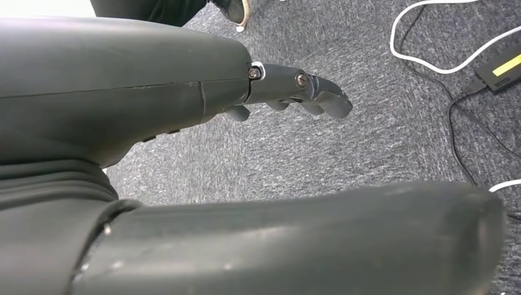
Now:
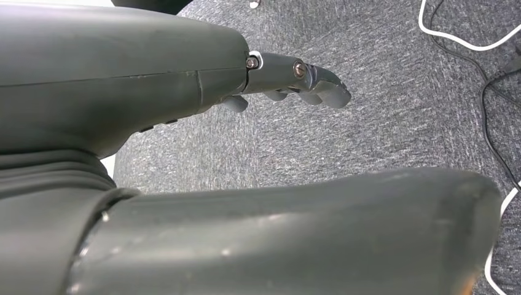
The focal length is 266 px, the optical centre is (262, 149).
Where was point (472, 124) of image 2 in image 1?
[442, 141]
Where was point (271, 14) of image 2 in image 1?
[257, 37]
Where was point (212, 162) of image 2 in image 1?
[202, 180]
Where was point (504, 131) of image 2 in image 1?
[470, 148]
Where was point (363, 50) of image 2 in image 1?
[342, 71]
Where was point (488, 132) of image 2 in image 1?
[455, 148]
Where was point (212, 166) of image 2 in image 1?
[202, 185]
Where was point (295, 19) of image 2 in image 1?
[279, 43]
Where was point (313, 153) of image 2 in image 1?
[298, 171]
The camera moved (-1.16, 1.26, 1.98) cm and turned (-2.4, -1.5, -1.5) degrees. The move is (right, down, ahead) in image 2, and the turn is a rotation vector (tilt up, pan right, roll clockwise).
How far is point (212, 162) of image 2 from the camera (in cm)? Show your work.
Match in image 1: (202, 180)
Lens distortion: small
With the camera's turn undone = (202, 180) rotated by (2.4, 1.5, 1.5) degrees = (209, 167)
Disparity in y = 167 − 162 = 5 px, too small to triangulate
Estimated depth ≈ 59.5 cm
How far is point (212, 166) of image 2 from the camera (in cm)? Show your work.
Match in image 1: (202, 185)
Lens distortion: small
With the camera's turn undone = (202, 185) rotated by (2.4, 1.5, 1.5) degrees = (209, 172)
Disparity in y = 172 − 166 = 6 px, too small to triangulate
Estimated depth ≈ 59.3 cm
